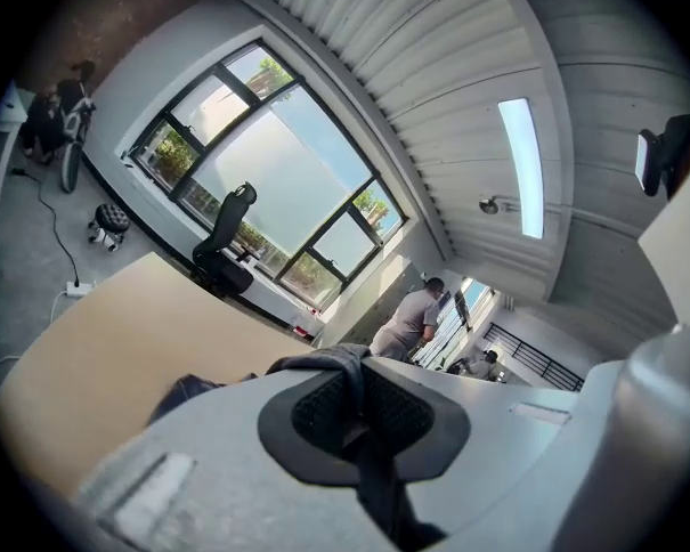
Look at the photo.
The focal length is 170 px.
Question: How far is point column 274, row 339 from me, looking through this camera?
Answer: 2.1 feet

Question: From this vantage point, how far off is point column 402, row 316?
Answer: 5.0 feet

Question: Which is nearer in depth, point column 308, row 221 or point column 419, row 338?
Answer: point column 419, row 338

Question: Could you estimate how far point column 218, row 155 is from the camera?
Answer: 4.8 feet

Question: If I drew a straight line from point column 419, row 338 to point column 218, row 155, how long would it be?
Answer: 9.4 feet

